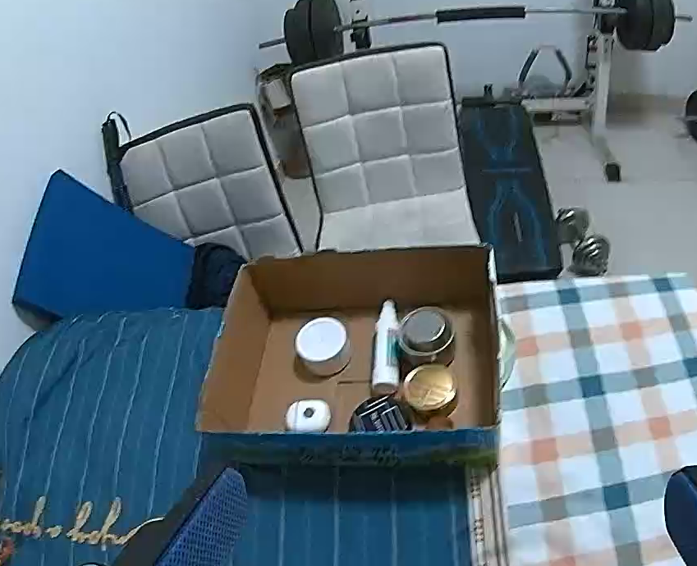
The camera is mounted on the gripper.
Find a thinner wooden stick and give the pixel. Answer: I don't see a thinner wooden stick.
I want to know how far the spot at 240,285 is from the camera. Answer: Roughly 26.2 inches from the viewpoint.
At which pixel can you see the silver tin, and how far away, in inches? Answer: 426,334, 23.0 inches
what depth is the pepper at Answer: I can't tell, because I don't see any pepper.
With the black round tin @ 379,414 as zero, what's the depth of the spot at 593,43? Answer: That's about 46.3 inches.
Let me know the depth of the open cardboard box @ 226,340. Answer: Somewhere near 24.2 inches.
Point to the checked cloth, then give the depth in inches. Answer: 612,423, 20.0 inches
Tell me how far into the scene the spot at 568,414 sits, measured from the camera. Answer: 20.9 inches or so.
